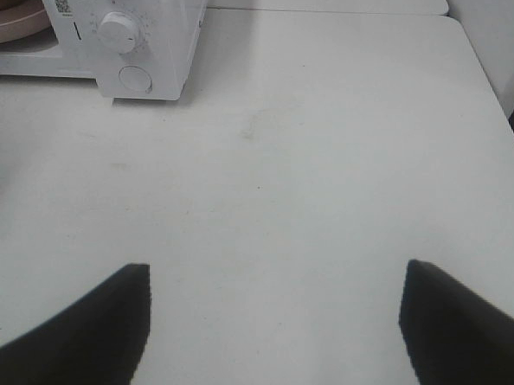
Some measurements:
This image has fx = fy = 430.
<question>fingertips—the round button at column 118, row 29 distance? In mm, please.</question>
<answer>385</answer>
